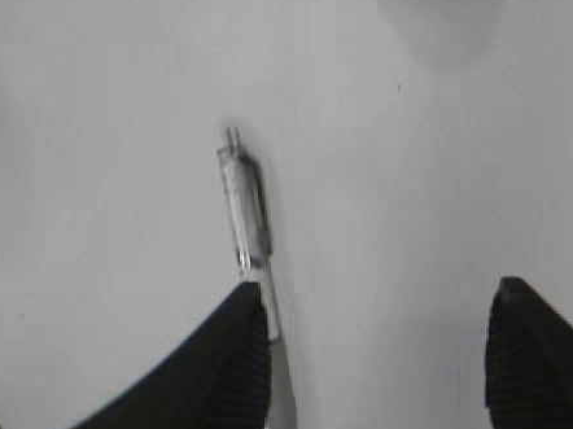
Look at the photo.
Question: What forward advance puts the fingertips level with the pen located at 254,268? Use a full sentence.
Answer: The axial distance from the jaws to the pen located at 254,268 is 13.2 centimetres.

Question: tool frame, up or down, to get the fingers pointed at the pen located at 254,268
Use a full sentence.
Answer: To aim directly at the pen located at 254,268, the end effector must shift, in its own frame, down.

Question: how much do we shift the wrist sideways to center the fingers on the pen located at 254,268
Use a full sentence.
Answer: The left-right offset of the pen located at 254,268 with respect to the end effector is 4.9 centimetres to the left.

